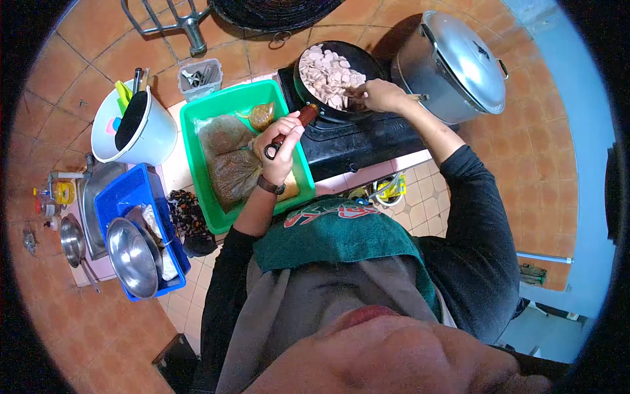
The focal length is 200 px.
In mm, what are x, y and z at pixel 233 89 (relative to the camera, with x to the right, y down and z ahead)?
(-244, -316, 511)

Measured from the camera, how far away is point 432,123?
0.31 m

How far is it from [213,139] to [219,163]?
0.07 meters

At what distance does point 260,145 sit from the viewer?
32.7 centimetres

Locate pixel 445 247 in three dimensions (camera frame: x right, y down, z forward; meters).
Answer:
(0.193, 0.079, 0.245)

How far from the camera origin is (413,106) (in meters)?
0.32

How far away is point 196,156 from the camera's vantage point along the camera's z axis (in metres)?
0.49

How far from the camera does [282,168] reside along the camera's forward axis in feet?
1.10

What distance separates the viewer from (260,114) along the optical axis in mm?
577

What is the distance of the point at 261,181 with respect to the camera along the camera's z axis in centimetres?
36.8

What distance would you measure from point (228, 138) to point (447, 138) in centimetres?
55.6

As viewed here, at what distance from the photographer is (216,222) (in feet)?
1.62

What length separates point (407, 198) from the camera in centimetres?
172.2

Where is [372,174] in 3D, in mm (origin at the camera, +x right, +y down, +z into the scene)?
(206, -70, 699)
